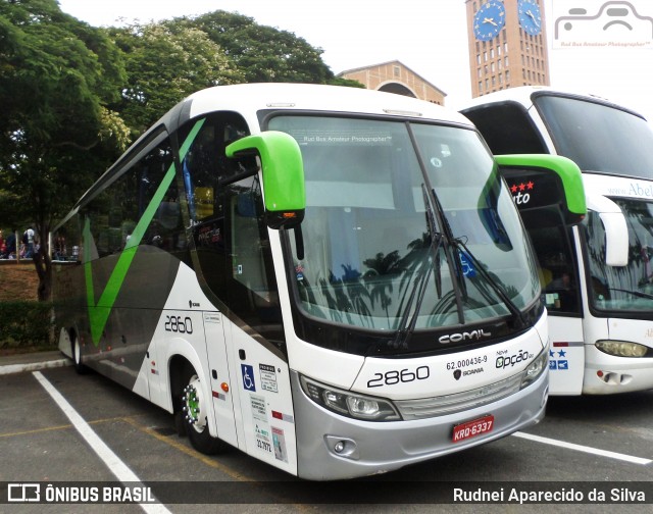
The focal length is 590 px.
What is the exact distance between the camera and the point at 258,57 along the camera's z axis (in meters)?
26.3

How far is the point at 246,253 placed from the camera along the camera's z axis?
454 cm

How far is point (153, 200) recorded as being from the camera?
6.53m

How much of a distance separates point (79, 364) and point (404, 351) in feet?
28.7

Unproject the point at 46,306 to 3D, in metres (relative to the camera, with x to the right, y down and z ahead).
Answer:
(-6.50, 1.15, 13.74)

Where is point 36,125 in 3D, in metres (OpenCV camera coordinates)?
(-5.11, -2.31, 10.44)

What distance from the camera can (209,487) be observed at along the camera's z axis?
15.6ft

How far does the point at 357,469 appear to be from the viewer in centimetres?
384

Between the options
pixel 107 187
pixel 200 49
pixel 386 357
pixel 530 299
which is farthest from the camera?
pixel 200 49

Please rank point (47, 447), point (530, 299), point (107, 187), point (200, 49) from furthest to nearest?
1. point (200, 49)
2. point (107, 187)
3. point (47, 447)
4. point (530, 299)

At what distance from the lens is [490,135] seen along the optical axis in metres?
7.55

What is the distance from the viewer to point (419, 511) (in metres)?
4.09

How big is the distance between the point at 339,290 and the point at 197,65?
18463 mm

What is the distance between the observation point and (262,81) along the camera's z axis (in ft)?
81.1

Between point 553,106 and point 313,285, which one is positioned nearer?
point 313,285

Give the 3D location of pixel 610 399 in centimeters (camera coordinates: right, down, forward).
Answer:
(352, 176, 734)

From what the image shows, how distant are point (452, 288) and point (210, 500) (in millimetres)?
2425

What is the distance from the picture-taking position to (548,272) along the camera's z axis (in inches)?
257

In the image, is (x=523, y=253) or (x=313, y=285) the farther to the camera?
(x=523, y=253)

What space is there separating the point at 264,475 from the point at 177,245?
2317 mm

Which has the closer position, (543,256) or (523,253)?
(523,253)

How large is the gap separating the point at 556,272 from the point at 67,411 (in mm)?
6500

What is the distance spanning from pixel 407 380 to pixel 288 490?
1459 mm
